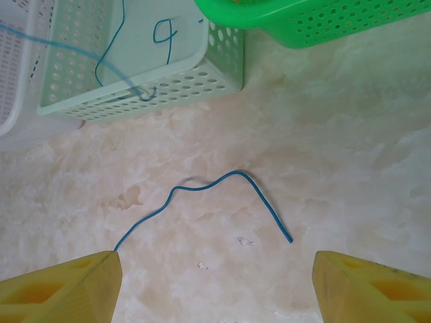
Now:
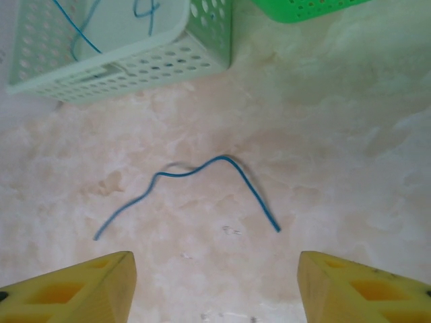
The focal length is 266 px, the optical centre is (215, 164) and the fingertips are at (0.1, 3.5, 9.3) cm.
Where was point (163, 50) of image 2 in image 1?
[182, 74]
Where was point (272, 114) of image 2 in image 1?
[283, 131]
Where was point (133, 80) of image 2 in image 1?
[153, 101]
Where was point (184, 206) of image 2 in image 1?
[201, 219]
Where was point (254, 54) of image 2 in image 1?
[265, 77]
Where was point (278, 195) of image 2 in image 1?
[290, 207]
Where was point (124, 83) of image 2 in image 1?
[145, 103]
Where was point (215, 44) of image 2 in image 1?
[229, 69]
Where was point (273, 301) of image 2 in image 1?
[286, 310]
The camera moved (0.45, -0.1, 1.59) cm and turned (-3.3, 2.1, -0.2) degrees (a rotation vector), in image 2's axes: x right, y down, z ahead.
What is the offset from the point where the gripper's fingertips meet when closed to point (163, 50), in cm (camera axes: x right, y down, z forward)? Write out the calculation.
In image 1: (182, 74)
Lens distortion: small
With the camera's turn undone = (182, 74) rotated by (3.3, -2.1, 0.2) degrees = (172, 56)
Shift in x = 172 − 163 = 9 px, too small to triangulate
Depth ≈ 20.0 cm
Right of the camera ≈ -4.0 cm
Down from the camera ≈ -8.7 cm
From the fingertips = (right, down, depth) − fingertips = (-4.0, -8.7, 20.0) − (0.1, 3.5, 9.3) = (-4.1, -12.2, 10.7) cm
Is that point where the fingertips would close? no
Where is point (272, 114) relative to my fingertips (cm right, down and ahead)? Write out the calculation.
In image 1: (283, 131)
Lens distortion: small
With the camera's turn undone = (283, 131) rotated by (3.3, -2.1, 0.2) degrees = (273, 116)
Shift in y = 116 − 114 = 2 px, too small to triangulate
Depth ≈ 22.2 cm
Right of the camera = (x − centre x) × depth / focal length = (272 − 215) × 22.2 / 266 = 4.8 cm
Down from the camera = (y − centre y) × depth / focal length = (114 − 164) × 22.2 / 266 = -4.2 cm
From the fingertips = (right, down, depth) − fingertips = (4.8, -4.2, 22.2) − (0.1, 3.5, 9.3) = (4.7, -7.7, 12.9) cm
Is that point where the fingertips would close? no
